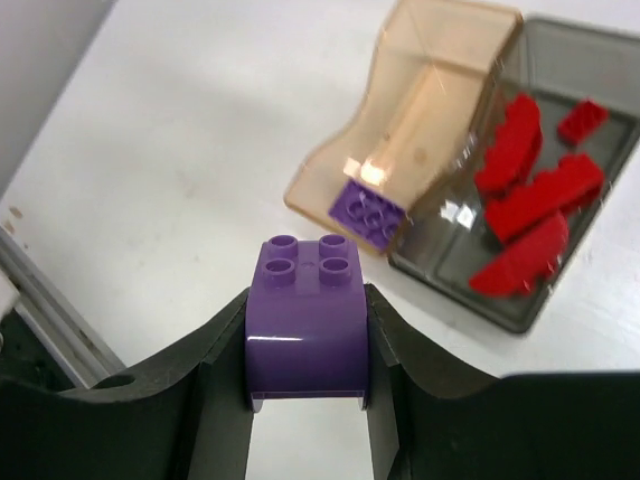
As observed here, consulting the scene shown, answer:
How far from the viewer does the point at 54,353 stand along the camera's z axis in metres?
0.439

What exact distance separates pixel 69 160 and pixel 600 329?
0.536 metres

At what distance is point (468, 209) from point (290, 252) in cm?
18.3

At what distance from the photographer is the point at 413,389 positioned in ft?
0.215

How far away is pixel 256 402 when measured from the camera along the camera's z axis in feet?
0.417

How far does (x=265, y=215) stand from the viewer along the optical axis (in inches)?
14.38

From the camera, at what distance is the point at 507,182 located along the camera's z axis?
25.2cm

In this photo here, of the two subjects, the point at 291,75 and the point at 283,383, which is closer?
the point at 283,383

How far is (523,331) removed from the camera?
0.260 metres

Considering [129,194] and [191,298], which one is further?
[129,194]

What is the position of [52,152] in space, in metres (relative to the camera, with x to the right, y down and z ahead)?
(-0.320, -0.104, 0.528)

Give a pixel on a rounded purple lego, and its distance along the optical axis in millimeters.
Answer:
[307,325], 113 millimeters

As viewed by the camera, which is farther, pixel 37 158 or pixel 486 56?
pixel 37 158

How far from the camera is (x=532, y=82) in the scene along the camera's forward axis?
0.281 metres

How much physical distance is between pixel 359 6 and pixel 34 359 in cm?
46.1

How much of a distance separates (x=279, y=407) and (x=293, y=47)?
305 mm

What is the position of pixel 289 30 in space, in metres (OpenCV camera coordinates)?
(-0.028, -0.192, 0.404)

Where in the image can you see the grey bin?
(600,36)

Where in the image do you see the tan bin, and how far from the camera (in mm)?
(438, 34), 299 mm

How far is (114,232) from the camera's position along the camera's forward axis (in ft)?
1.452
